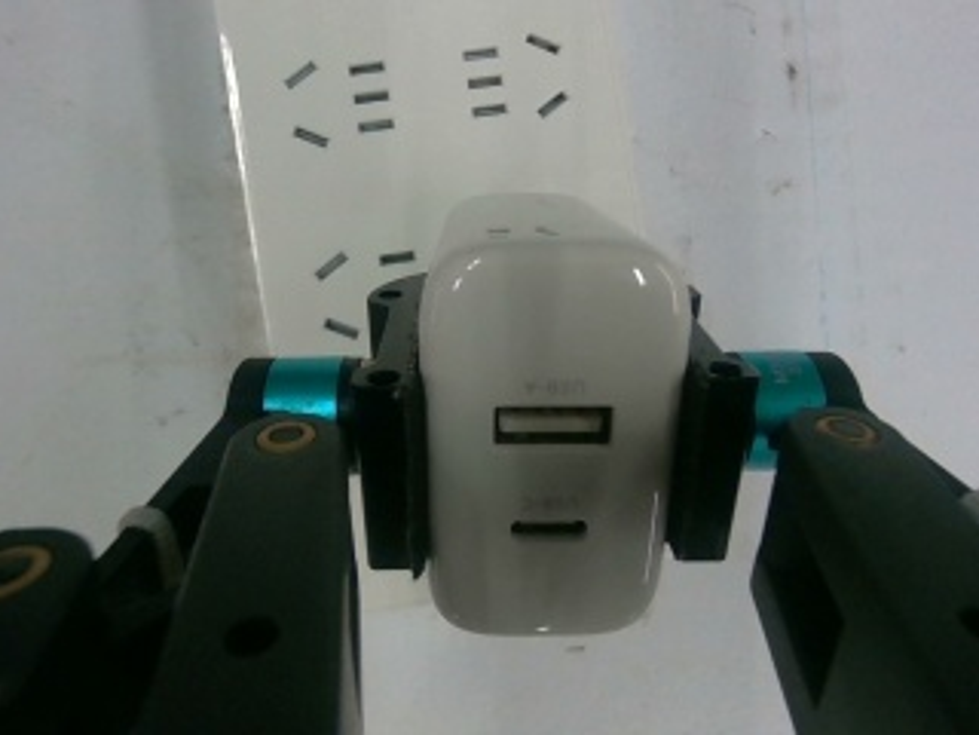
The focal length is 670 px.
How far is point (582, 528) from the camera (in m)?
0.09
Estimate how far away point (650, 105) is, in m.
0.18
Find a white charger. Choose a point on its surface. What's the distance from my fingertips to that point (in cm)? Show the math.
Where the fingertips would meet: at (526, 405), depth ~ 11.2 cm
White charger: at (552, 445), depth ~ 8.1 cm
Forward = object depth - fingertip depth = 8.1 - 11.2 = -3.1 cm
Right of the fingertips ~ 0.1 cm
Down from the fingertips ~ 0.3 cm
Distance = sqrt(forward**2 + right**2 + down**2) = sqrt((-3.1)**2 + 0.1**2 + 0.3**2) = 3.1 cm
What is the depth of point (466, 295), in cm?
7.6
